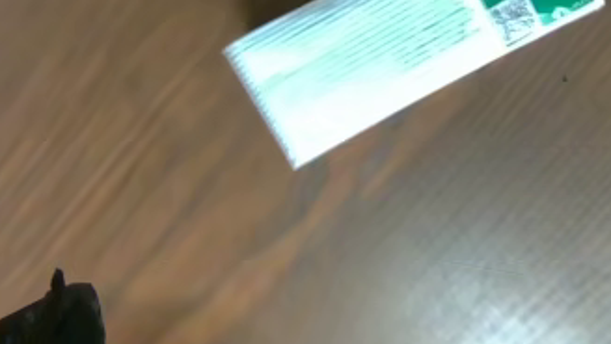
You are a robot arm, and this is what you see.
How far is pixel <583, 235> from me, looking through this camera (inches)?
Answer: 8.9 in
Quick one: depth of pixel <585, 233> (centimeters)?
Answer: 22.7 cm
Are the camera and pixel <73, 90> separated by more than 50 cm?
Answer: no
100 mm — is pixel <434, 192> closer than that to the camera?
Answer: no
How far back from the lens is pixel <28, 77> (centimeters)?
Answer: 26.6 cm
